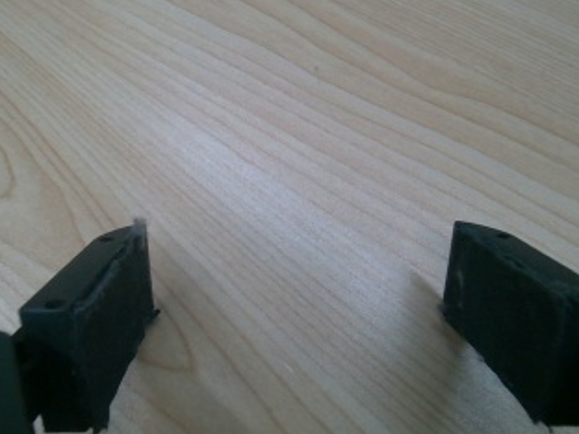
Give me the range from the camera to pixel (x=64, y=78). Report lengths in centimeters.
roughly 14.4 cm
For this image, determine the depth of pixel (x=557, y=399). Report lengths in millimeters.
roughly 66 mm
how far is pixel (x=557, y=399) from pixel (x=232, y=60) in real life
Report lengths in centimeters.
roughly 14.0 cm
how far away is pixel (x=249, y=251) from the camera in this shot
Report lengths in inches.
roughly 4.5 in
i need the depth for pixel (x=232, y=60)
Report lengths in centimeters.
roughly 15.4 cm
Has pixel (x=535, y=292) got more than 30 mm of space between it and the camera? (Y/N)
Y
